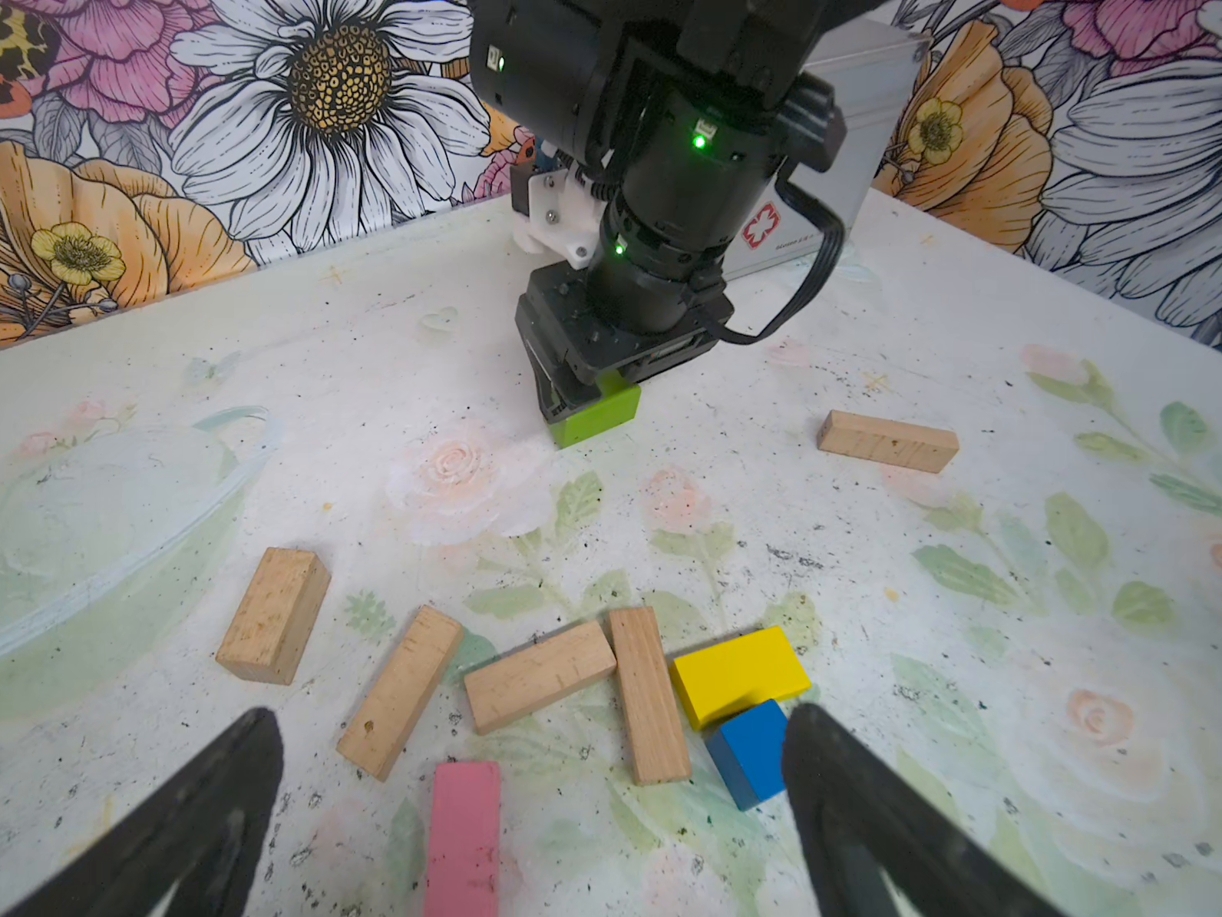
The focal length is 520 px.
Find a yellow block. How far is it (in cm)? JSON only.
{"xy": [740, 673], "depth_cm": 25.6}
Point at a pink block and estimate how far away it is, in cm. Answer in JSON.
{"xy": [469, 782], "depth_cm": 23.2}
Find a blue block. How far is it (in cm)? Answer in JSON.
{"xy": [745, 746], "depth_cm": 22.4}
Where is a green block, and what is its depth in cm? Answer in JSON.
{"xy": [617, 405], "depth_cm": 35.2}
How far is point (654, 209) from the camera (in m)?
0.212
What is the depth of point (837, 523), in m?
0.323
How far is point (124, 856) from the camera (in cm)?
6.1
